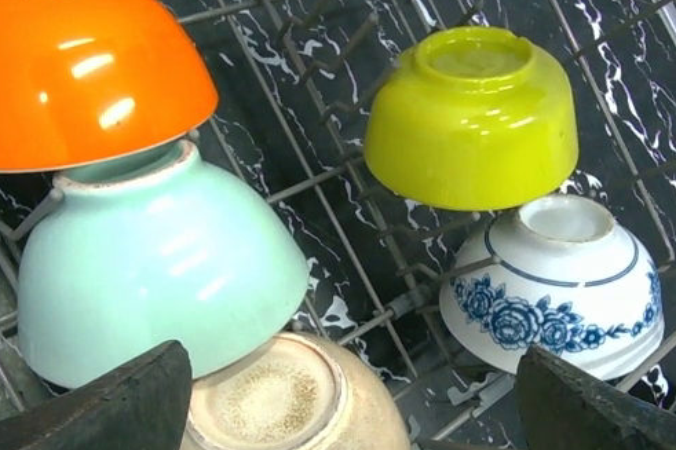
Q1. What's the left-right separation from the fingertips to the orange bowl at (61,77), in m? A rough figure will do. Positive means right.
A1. -0.10

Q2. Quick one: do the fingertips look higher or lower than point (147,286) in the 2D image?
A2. lower

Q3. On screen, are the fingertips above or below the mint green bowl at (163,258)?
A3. below

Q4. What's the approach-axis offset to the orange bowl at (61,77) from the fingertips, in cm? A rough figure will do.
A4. 10

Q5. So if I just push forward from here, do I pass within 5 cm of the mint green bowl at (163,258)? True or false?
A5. false

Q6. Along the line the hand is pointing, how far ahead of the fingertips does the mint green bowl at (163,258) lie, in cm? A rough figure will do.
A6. 6

